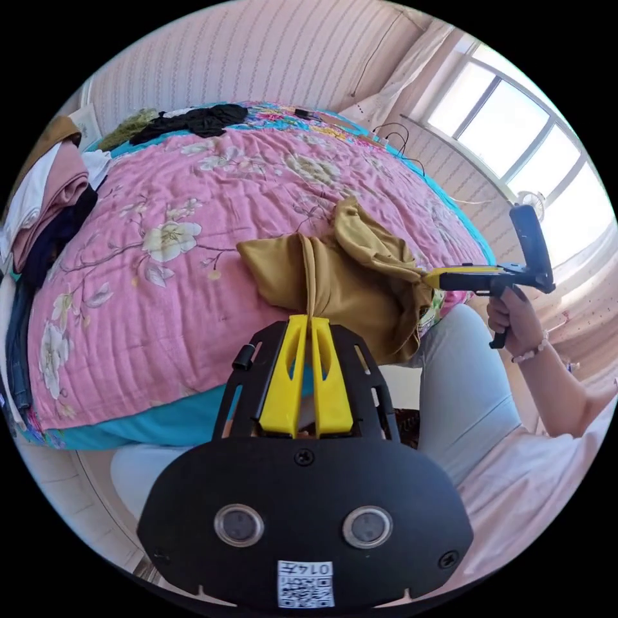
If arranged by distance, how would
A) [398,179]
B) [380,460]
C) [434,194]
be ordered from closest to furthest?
[380,460] < [398,179] < [434,194]

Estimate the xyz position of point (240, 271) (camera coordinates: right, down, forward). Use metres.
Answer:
(-0.090, -0.056, 0.217)

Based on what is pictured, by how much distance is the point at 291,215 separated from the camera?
278 millimetres

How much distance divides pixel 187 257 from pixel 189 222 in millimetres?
69

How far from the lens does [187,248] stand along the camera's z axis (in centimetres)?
20.4

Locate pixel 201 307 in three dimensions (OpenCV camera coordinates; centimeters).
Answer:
(-12.9, -1.0, 19.0)

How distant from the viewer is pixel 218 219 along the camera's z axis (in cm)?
23.7

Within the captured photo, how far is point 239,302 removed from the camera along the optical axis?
20.6 centimetres

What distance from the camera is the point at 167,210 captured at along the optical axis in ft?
0.702

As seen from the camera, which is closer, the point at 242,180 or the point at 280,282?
the point at 280,282

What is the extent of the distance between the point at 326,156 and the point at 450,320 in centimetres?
58.1

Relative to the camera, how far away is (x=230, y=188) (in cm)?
27.7

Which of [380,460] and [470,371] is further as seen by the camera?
[470,371]

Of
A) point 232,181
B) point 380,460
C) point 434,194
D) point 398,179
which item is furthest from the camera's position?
point 434,194

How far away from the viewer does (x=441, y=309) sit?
14.39 inches

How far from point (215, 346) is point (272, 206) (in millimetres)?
243

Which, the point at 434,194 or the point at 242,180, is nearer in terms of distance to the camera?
the point at 242,180

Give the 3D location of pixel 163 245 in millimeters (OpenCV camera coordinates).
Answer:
(-208, -98, 192)

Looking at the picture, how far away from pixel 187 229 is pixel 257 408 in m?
0.272

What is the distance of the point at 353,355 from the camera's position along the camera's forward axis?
0.090 m

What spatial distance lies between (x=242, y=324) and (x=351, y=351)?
14.7 centimetres

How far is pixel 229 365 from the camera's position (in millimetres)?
186

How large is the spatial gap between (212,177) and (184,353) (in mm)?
350
